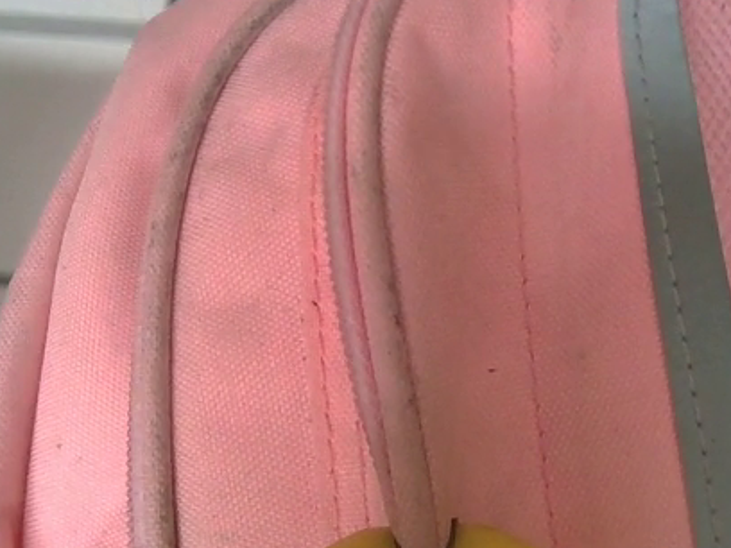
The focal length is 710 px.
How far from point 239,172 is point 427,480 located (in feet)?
0.188

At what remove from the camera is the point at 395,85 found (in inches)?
3.87

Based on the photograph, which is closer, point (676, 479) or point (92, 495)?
point (676, 479)

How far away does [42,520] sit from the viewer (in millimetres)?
113

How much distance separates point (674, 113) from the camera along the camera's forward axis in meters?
0.092

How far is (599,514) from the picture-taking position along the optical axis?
3.42 inches

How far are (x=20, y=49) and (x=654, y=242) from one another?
0.880ft

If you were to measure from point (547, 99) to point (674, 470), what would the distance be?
0.173 feet

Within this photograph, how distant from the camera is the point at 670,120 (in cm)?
9.2

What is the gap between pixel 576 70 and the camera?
0.325 feet

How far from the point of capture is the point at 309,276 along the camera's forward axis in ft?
0.340

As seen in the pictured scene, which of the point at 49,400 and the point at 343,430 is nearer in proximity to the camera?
the point at 343,430

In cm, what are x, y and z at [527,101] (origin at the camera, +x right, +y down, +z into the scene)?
(2.3, -2.4, 10.0)

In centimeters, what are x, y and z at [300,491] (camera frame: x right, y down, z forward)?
(-0.9, 3.0, 9.8)

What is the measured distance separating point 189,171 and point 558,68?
6.0cm

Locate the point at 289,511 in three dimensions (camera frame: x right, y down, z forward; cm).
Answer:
(-1.1, 3.3, 9.8)

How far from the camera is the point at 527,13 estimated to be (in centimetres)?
10.3

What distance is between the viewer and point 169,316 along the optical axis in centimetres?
11.3

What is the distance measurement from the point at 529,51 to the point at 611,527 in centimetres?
6.6

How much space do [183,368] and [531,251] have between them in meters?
0.055

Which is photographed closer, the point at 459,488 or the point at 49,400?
the point at 459,488
